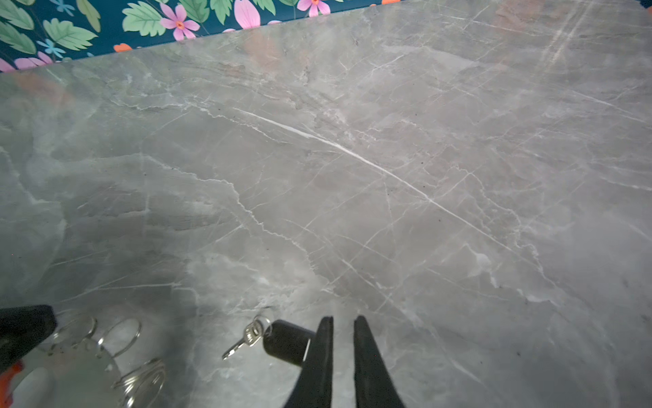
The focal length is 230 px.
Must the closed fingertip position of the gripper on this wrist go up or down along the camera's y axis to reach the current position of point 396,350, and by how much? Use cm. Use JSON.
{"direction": "down", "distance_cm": 5.7}

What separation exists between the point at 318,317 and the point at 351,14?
41.2 cm

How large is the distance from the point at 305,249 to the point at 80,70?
1.692ft

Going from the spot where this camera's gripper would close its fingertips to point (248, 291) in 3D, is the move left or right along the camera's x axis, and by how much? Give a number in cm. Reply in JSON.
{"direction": "left", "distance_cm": 8.2}

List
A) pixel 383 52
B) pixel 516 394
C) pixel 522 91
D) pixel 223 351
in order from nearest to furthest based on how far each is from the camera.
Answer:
pixel 516 394, pixel 223 351, pixel 522 91, pixel 383 52

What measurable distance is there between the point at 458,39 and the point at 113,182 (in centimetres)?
47.5

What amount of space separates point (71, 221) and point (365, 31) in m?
0.438

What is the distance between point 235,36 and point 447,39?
33.2 cm

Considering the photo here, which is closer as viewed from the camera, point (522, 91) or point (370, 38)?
point (522, 91)

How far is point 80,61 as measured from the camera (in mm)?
404

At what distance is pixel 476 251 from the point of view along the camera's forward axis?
19.5 cm

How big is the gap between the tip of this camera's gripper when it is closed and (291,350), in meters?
0.110

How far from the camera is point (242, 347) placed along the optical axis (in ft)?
0.605

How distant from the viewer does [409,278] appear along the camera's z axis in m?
0.192

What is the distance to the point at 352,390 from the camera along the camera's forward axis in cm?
16.5

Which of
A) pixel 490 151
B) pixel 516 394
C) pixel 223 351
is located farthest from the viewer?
pixel 490 151

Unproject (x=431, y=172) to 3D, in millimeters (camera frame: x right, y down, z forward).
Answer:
(90, -23, 231)

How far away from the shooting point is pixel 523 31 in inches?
11.98

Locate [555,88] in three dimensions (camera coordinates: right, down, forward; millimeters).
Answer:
(240, -115, 258)

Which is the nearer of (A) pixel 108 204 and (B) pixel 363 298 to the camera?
(B) pixel 363 298

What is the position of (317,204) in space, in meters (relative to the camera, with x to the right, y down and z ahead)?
(-0.024, 0.007, 0.231)

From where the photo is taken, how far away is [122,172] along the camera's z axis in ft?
0.923

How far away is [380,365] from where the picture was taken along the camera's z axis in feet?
0.224

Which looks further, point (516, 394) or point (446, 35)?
point (446, 35)

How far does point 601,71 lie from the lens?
26.1cm

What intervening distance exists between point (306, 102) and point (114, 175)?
25.1cm

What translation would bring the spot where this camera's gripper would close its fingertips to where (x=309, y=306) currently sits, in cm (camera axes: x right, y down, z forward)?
(-2.5, 3.6, 9.7)
